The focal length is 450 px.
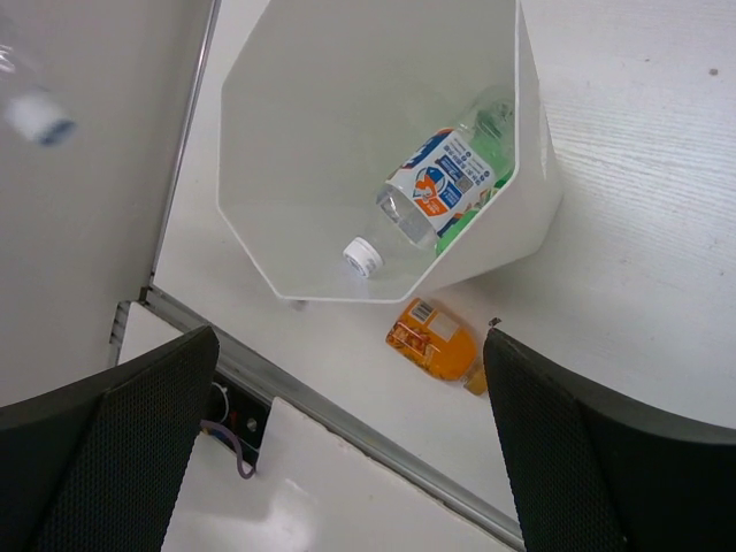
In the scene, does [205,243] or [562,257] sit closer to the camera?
[562,257]

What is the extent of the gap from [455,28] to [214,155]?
54.4 centimetres

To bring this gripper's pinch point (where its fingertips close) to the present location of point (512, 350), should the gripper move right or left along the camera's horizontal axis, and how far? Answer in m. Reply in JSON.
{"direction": "right", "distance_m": 0.045}

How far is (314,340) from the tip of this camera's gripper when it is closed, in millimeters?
491

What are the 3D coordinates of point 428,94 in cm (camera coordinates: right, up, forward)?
(5.3, 16.8, 40.0)

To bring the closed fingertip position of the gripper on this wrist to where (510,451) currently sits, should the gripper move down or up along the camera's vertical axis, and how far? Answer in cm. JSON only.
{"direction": "down", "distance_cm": 2.9}

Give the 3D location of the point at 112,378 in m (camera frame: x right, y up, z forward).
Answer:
(-0.056, -0.021, 0.098)

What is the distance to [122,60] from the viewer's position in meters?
0.729

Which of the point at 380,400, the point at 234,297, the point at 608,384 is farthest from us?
the point at 234,297

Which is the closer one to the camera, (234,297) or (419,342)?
(419,342)

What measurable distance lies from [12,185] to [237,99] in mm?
568

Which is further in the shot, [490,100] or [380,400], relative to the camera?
[380,400]

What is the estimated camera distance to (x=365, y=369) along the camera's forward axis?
58.5 centimetres

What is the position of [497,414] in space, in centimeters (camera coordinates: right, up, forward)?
(3.8, -3.9, 13.3)

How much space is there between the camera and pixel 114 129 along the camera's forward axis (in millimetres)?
759

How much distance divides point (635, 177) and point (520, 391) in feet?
1.315

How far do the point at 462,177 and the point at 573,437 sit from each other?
0.945 ft

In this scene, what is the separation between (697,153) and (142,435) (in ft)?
1.578

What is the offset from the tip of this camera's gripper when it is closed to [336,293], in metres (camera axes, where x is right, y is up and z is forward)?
(-0.014, 0.010, 0.131)

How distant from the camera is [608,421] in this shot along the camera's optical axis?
7.4 cm

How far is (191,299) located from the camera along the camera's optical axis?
2.560 feet

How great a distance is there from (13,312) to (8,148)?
0.864ft

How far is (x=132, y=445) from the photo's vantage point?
0.319ft

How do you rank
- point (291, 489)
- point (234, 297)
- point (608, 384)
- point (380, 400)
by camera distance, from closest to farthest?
point (608, 384), point (380, 400), point (291, 489), point (234, 297)

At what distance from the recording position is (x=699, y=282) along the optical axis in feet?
1.306

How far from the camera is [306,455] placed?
2.063ft

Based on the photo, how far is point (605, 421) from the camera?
74mm
